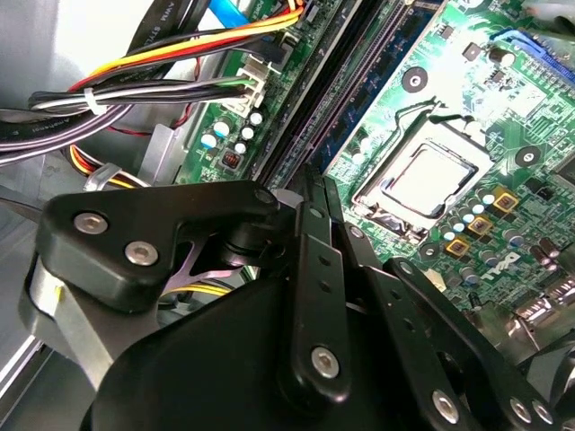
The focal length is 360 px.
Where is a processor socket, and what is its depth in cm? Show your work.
Location: (436, 162)
Edges: (393, 231), (459, 120)
Span in pixels = sqrt((459 - 393)**2 + (231 - 120)**2) = 129 px
True span ~ 7.1 cm
Depth = focal length * true span / span in pixels = 360 * 7.1 / 129 = 19.8 cm
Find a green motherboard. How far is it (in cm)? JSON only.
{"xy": [468, 90], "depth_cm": 16.8}
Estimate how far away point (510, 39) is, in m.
0.151
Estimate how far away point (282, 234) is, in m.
0.114
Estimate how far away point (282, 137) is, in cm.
18.3
